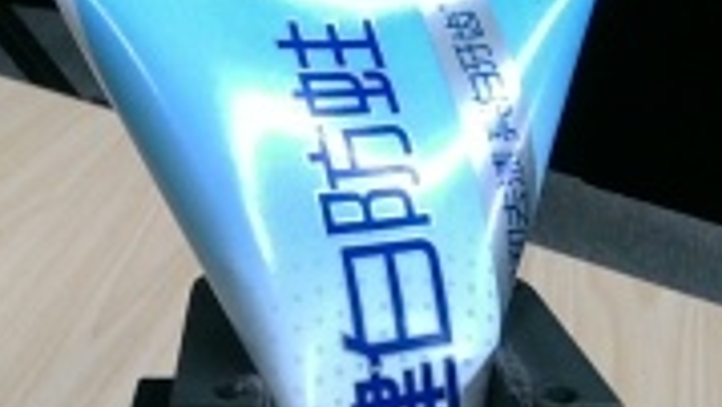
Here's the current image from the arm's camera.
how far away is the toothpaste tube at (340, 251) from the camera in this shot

Around 84 mm.

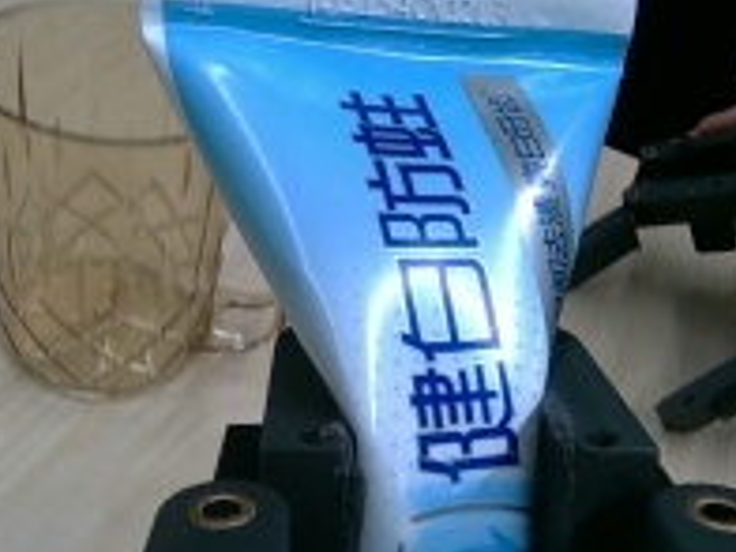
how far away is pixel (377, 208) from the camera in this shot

Around 88 mm.

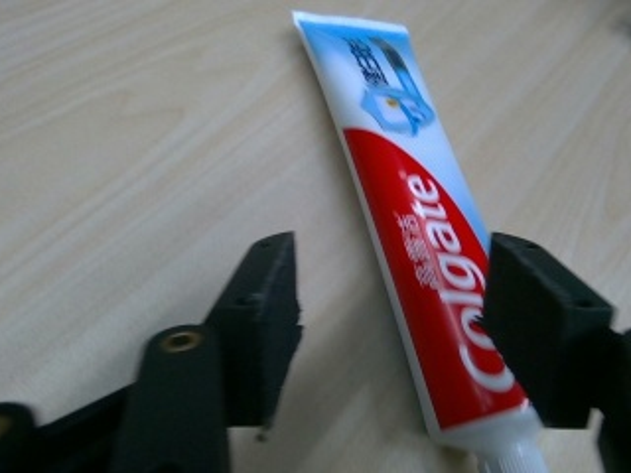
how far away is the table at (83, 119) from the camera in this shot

Around 173 mm.

